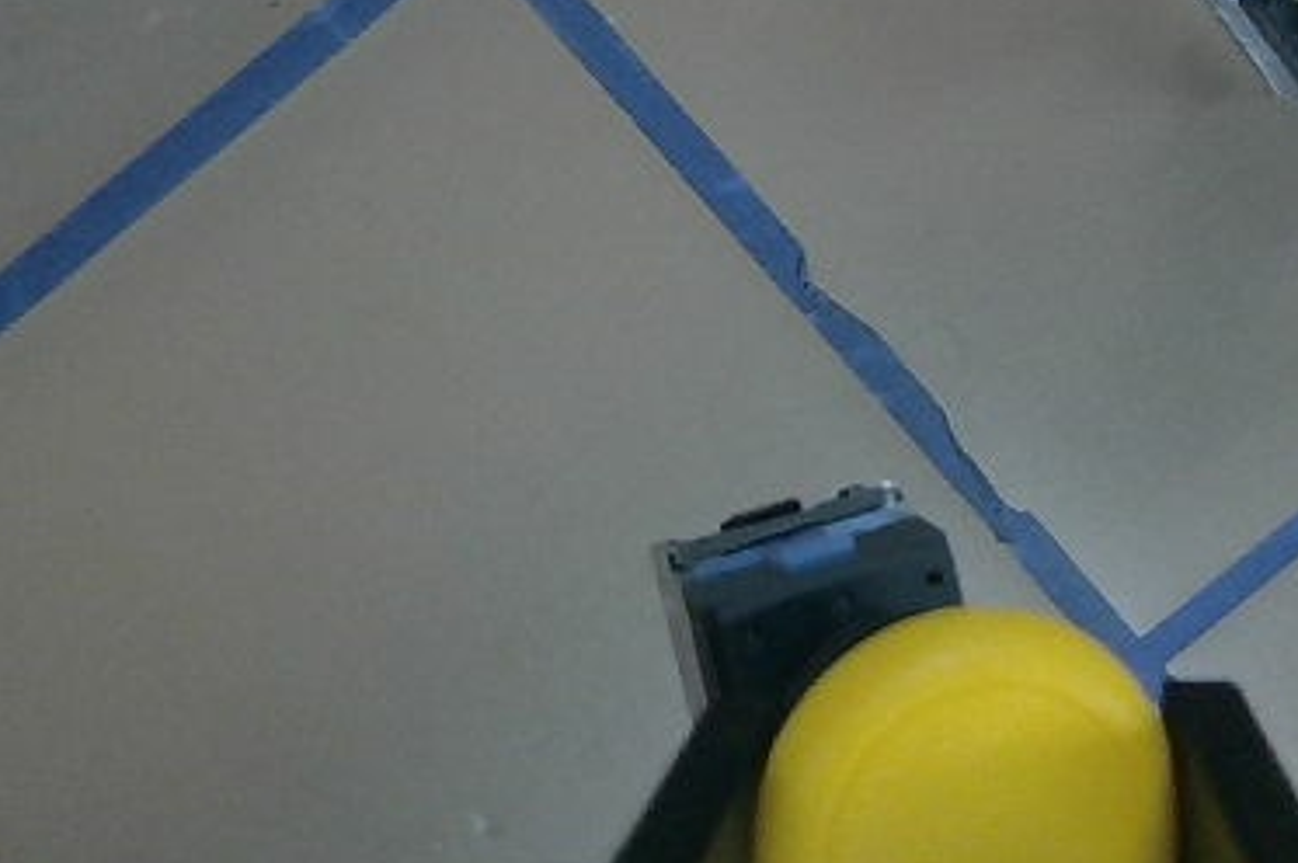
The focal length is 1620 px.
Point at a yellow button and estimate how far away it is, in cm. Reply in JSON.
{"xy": [965, 784], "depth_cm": 13.9}
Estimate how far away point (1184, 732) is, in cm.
14.5
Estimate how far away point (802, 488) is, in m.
0.375
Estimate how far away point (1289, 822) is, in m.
0.128
